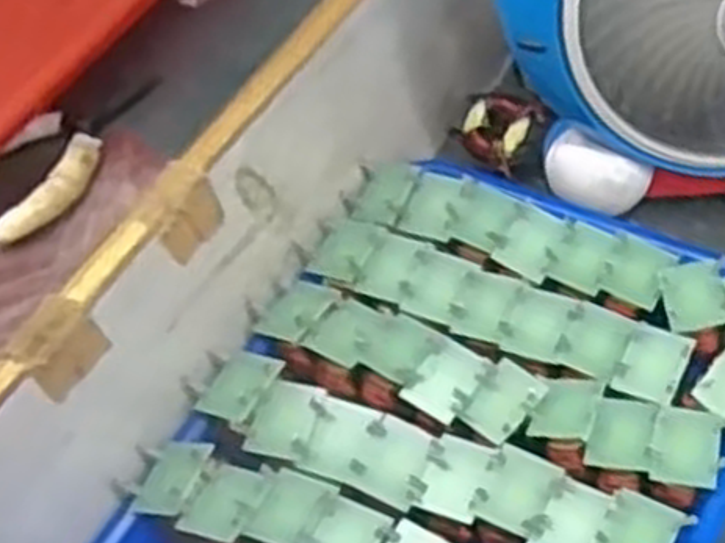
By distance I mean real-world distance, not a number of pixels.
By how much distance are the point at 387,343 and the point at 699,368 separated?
146 millimetres

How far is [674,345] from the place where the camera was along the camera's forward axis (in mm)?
518

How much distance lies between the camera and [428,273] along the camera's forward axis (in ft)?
1.89

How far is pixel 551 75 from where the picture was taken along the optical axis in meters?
0.56

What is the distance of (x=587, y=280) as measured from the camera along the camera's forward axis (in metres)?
0.55

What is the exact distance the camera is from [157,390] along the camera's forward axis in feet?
1.82

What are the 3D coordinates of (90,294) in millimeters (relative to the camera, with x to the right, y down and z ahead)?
(-104, 11, 510)

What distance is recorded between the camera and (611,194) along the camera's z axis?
59.8cm

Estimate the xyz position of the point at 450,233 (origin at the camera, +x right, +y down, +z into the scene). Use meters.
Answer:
(0.046, -0.019, 0.594)

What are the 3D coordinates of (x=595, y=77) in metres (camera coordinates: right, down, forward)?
(0.110, -0.092, 0.547)

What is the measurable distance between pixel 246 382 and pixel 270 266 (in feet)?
0.21

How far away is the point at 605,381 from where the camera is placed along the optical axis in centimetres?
51.8

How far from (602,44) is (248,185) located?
17.4 cm

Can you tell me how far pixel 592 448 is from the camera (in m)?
0.49

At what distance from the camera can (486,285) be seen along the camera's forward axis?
560mm
